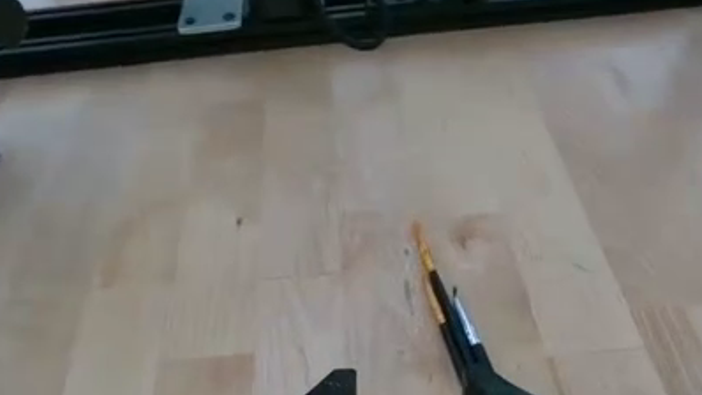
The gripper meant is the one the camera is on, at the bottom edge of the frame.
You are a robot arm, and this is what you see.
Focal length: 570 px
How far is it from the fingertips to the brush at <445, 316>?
17.9 centimetres in a straight line.
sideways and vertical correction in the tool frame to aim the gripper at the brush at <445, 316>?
It's 3.5 centimetres to the right and 5.7 centimetres down.
